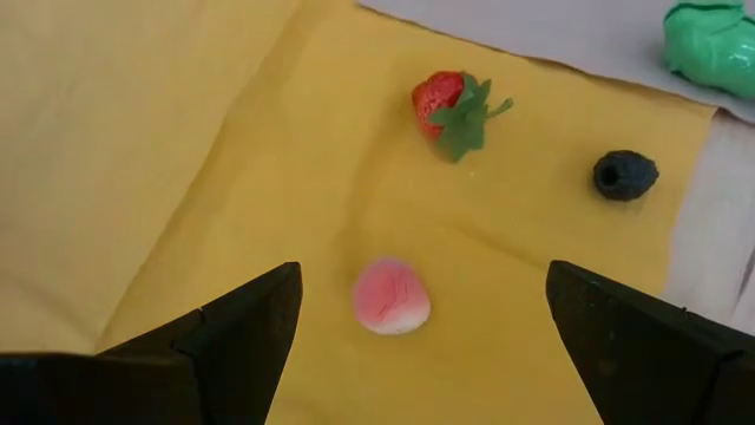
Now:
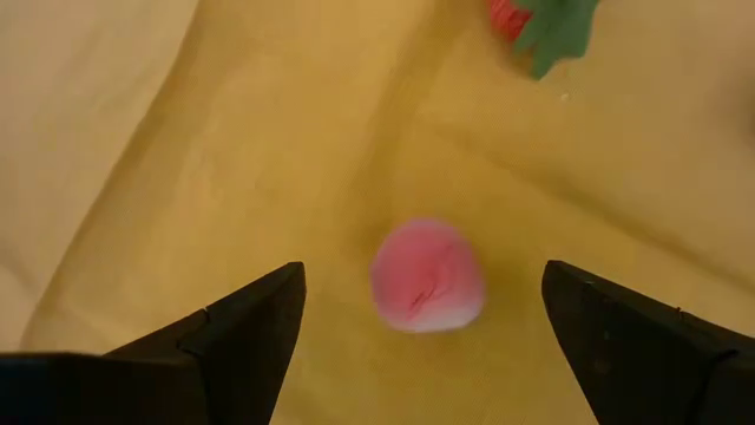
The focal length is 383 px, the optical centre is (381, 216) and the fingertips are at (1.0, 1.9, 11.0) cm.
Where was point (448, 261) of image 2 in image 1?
[402, 282]
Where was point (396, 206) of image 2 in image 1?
[368, 249]
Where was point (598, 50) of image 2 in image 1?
[491, 147]
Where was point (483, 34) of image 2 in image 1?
[417, 136]
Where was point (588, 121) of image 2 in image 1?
[488, 189]
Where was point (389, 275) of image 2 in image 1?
[364, 293]
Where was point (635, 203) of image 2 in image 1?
[522, 239]
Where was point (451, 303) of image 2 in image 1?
[407, 311]
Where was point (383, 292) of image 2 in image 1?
[360, 305]
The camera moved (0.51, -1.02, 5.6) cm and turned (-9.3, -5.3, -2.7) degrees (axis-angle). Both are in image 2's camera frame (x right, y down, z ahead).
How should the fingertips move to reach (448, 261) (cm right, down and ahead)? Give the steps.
In image 1: (402, 282)
Lens distortion: small
Without the rotation = (402, 282) rotated by (9.3, 5.3, 2.7) degrees = (436, 221)
Parallax in y = 221 - 261 = -40 px
Pixels from centre = 221 - 216 = 5 px
Depth = (focal length × move down - pixels from centre × move ahead) / parallax = (383 × (-1.02) - 5 × 5.6) / (-40) = (-390.66 - 28) / (-40) = -418.66 / (-40) = 10.5 cm
Right of the camera = (x - centre x) × depth / focal length = (448 - 381) × 10.5 / 383 = 1.8 cm
Down from the camera = (y - centre y) × depth / focal length = (261 - 216) × 10.5 / 383 = 1.2 cm
From the fingertips = (right, down, depth) - fingertips = (1.8, 1.2, 10.5) - (1.0, 1.9, 11.0) = (0.8, -0.7, -0.5) cm
Is that point where the fingertips would close? yes
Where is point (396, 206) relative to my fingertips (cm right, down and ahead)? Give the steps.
In image 1: (368, 249)
Lens distortion: small
Without the rotation = (368, 249) rotated by (9.3, 5.3, 2.7) degrees = (403, 187)
Parallax in y = 187 - 206 = -19 px
Pixels from centre = 187 - 216 = -29 px
Depth = (focal length × move down - pixels from centre × move ahead) / parallax = (383 × (-1.02) - (-29) × 5.6) / (-19) = (-390.66 - (-162.4)) / (-19) = -228.26 / (-19) = 12.0 cm
Right of the camera = (x - centre x) × depth / focal length = (396 - 381) × 12.0 / 383 = 0.5 cm
Down from the camera = (y - centre y) × depth / focal length = (206 - 216) × 12.0 / 383 = -0.3 cm
From the fingertips = (right, down, depth) - fingertips = (0.5, -0.3, 12.0) - (1.0, 1.9, 11.0) = (-0.5, -2.2, 1.0) cm
Is that point where the fingertips would close? no
